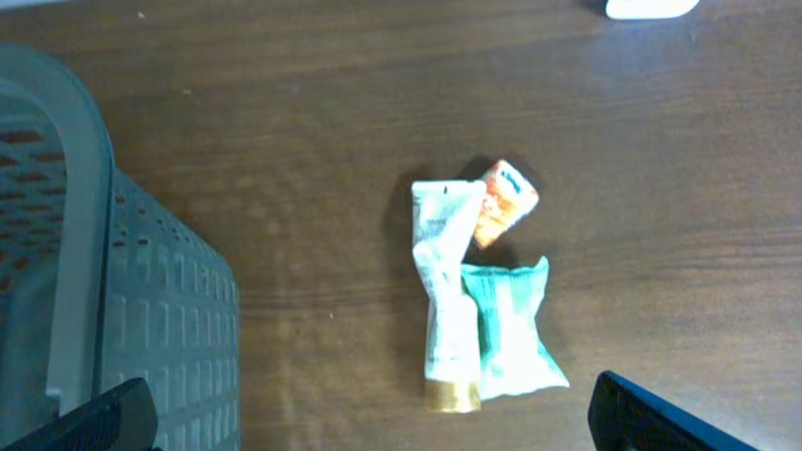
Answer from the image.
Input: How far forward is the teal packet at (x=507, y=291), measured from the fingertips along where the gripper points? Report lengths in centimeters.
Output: 25.7 cm
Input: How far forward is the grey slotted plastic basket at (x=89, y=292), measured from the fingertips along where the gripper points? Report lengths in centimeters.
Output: 7.0 cm
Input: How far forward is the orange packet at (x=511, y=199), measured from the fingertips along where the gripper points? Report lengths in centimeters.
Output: 32.5 cm
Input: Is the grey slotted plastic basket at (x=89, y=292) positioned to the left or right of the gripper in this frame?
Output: Left
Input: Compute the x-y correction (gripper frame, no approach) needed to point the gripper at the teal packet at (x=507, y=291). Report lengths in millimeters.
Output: 115 mm to the right and 133 mm down
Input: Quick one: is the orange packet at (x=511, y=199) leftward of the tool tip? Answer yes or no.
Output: No
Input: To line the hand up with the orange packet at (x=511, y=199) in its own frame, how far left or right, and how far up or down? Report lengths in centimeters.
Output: 12.9 cm to the right and 7.3 cm down
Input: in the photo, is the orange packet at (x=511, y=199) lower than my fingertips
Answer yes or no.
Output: No
